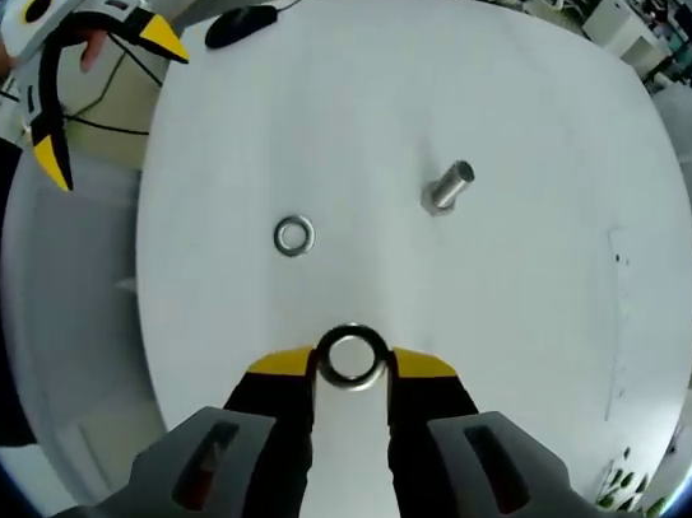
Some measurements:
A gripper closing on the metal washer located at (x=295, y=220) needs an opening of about 3.4 cm.
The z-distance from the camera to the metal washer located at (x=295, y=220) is 22.8 cm.
